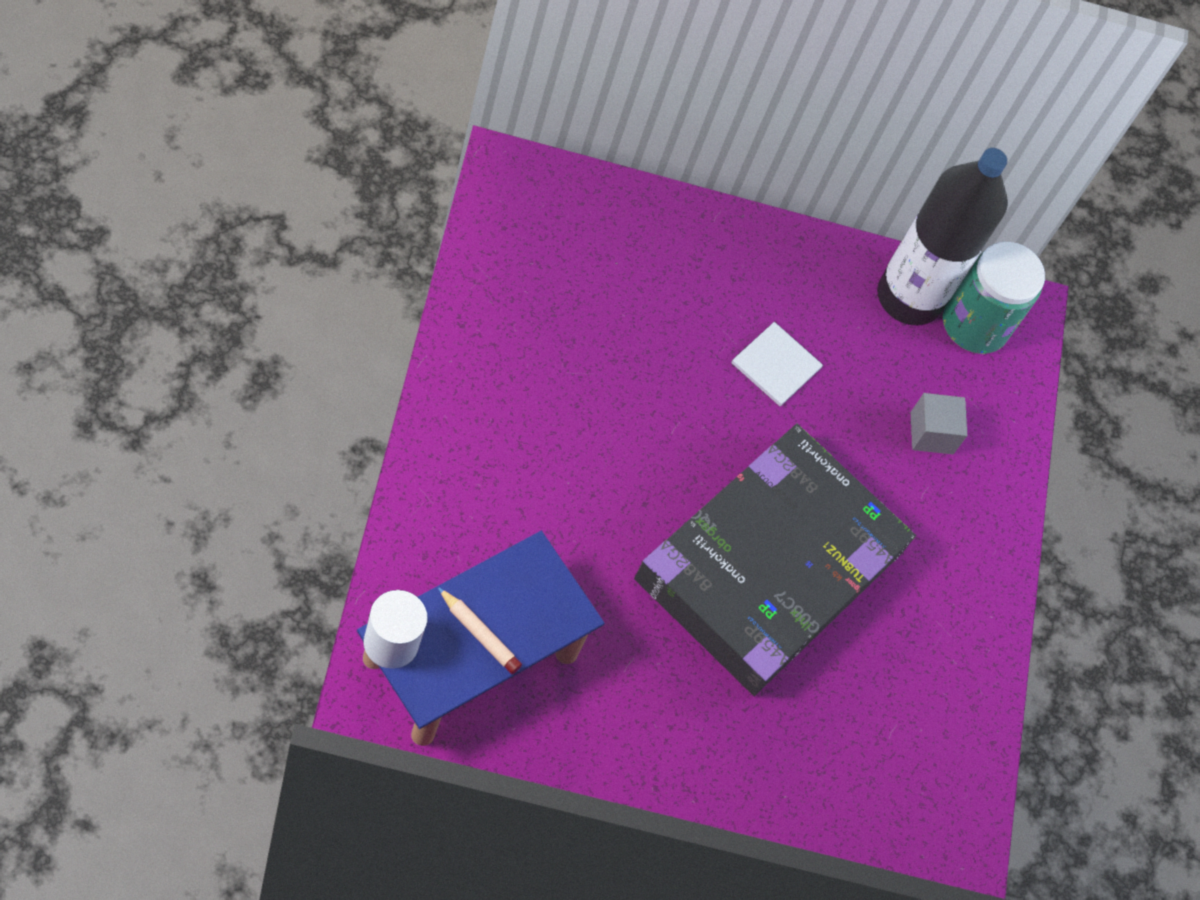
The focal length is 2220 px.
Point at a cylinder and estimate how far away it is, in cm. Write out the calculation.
Pixel: (395, 629)
Edges: (369, 621), (421, 637)
Size in pixels = √((421 - 369)² + (637 - 621)²) = 54 px
Real size ≈ 5.7 cm
Depth = focal length · real size / size in pixels = 2220 · 5.7 / 54 = 234.3 cm
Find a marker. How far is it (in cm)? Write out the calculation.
Pixel: (482, 633)
Edges: (438, 588), (517, 670)
Size in pixels = √((517 - 438)² + (670 - 588)²) = 114 px
Real size ≈ 12.5 cm
Depth = focal length · real size / size in pixels = 2220 · 12.5 / 114 = 243.4 cm
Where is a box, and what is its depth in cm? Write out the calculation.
Pixel: (774, 558)
Edges: (691, 635), (854, 477)
Size in pixels = √((854 - 691)² + (635 - 477)²) = 227 px
Real size ≈ 27.8 cm
Depth = focal length · real size / size in pixels = 2220 · 27.8 / 227 = 271.9 cm
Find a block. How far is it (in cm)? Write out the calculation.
Pixel: (938, 423)
Edges: (939, 395), (939, 452)
Size in pixels = 452 - 395 = 57 px
Real size ≈ 7.0 cm
Depth = focal length · real size / size in pixels = 2220 · 7.0 / 57 = 272.6 cm
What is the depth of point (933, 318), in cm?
278.0
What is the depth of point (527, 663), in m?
2.38
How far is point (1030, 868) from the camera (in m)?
3.47
